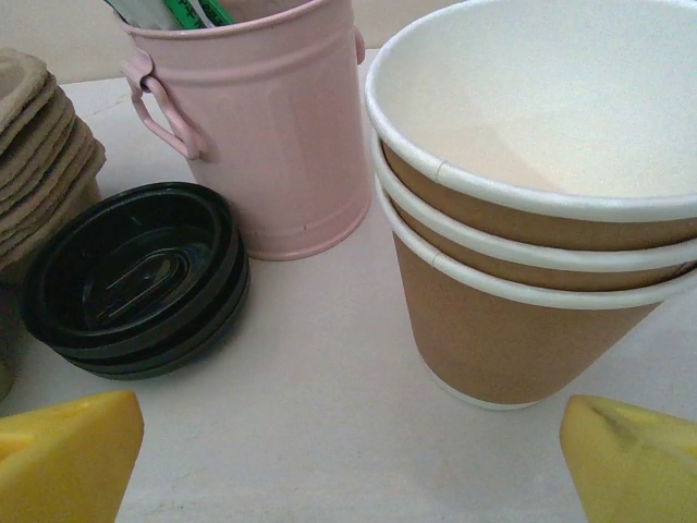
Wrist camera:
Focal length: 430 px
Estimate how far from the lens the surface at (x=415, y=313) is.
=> 13.6 cm
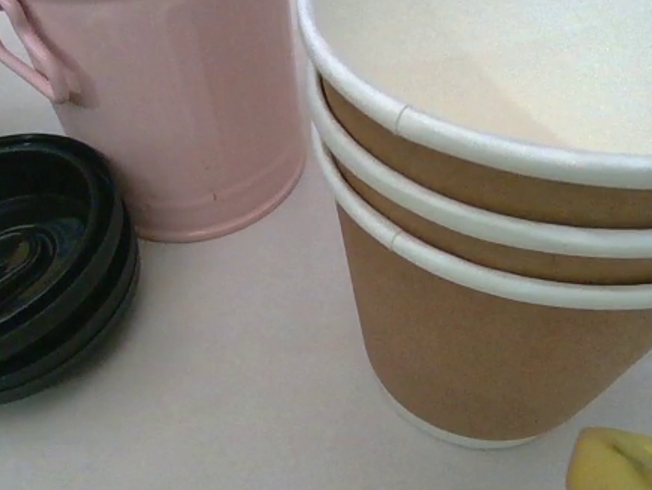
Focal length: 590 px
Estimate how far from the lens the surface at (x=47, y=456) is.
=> 16.7 cm
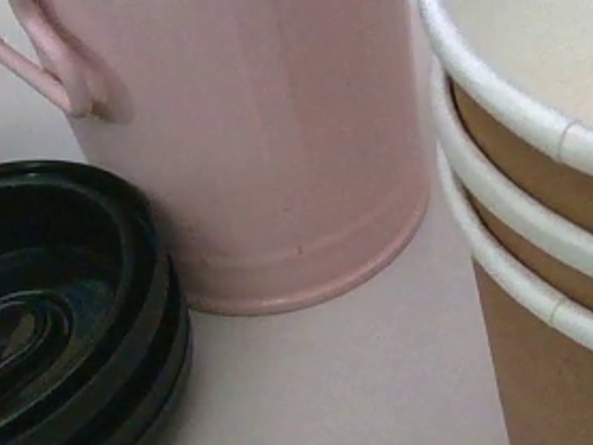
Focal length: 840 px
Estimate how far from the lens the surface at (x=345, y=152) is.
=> 19.9 cm
